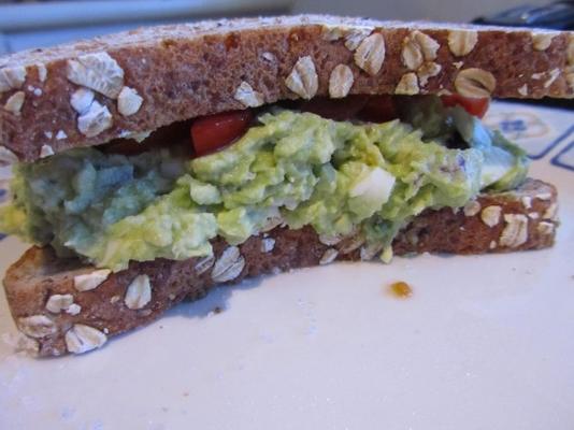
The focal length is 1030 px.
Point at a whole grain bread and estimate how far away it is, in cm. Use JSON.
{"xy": [168, 283], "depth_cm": 20.7}
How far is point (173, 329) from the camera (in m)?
0.204
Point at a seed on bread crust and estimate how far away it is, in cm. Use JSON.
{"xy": [97, 73], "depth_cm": 18.9}
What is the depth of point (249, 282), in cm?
22.0
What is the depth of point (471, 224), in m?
0.225
